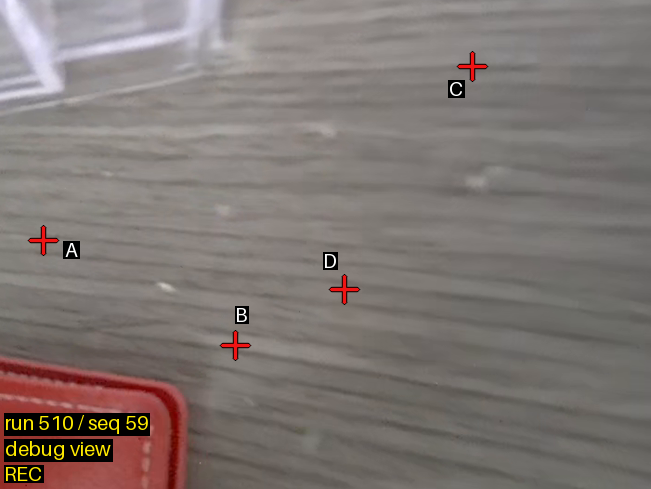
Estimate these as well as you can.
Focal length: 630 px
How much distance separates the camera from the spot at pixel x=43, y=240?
0.117 metres
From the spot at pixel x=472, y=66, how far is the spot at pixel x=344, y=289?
0.037 metres
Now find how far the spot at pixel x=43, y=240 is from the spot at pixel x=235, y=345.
0.044 metres
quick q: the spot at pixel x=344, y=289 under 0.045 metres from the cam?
no
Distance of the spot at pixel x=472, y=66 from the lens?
0.109 metres
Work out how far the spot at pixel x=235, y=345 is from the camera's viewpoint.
0.113 metres
